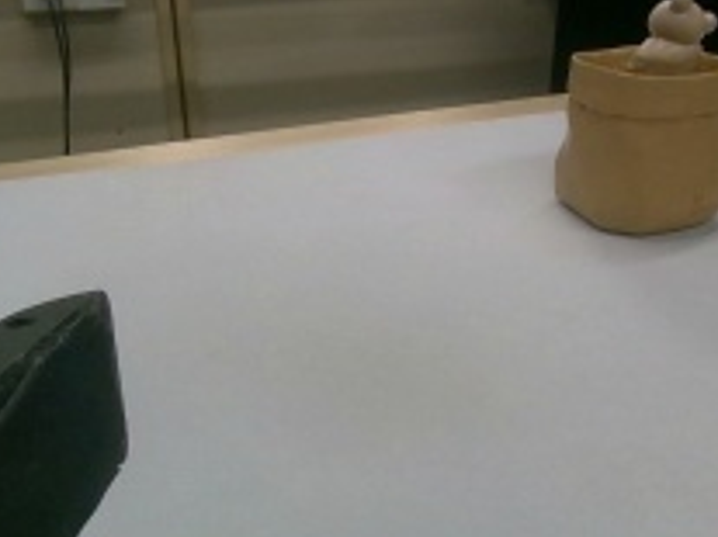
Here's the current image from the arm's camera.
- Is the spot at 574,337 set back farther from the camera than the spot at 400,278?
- No
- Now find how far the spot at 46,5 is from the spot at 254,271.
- 121.7cm
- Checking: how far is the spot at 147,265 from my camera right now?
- 33.2cm
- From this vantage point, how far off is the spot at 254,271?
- 32.5cm
